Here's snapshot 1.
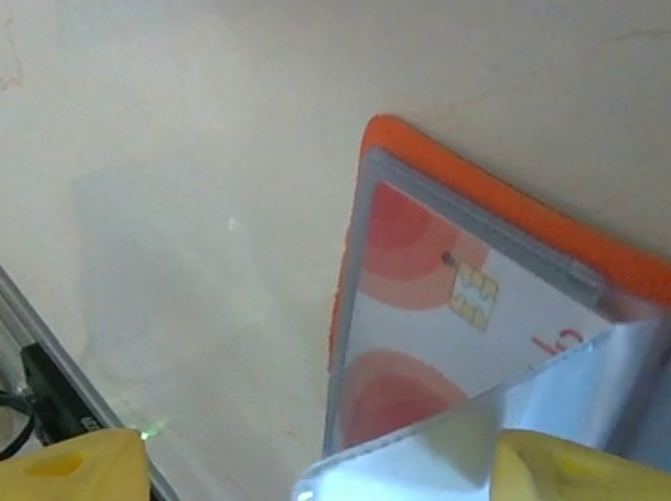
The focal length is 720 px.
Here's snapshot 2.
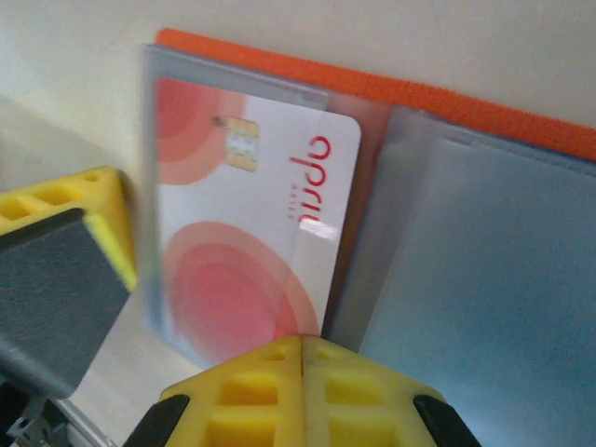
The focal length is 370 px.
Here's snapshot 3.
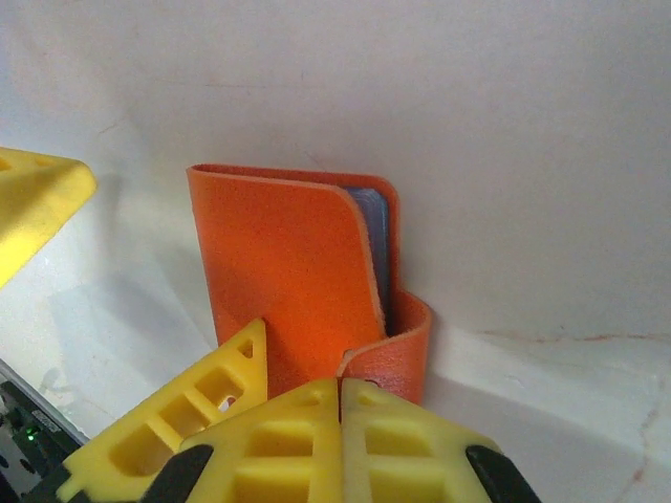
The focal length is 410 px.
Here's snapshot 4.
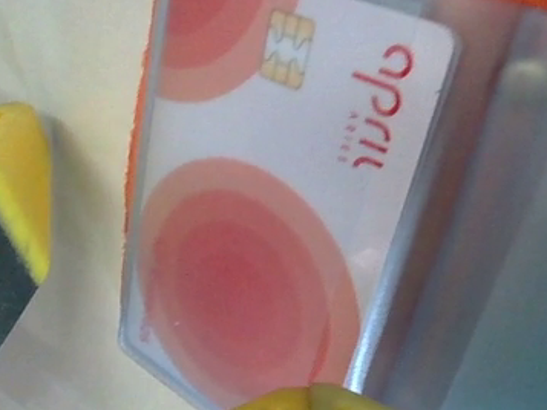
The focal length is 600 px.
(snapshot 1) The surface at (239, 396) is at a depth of 24.0 cm.
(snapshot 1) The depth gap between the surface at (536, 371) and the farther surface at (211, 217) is 10.4 cm.
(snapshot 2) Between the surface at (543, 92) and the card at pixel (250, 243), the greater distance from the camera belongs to the card at pixel (250, 243).
